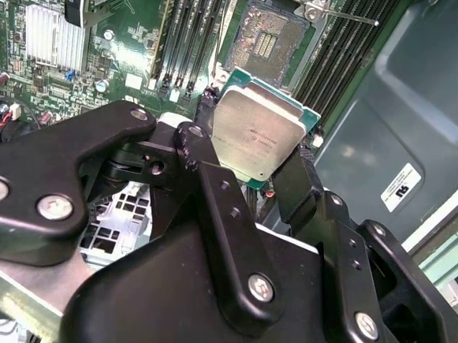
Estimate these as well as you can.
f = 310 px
Quick check: the finned heatsink near 54,42 wider than 2.7 inches?
1. Yes
2. No
2. No
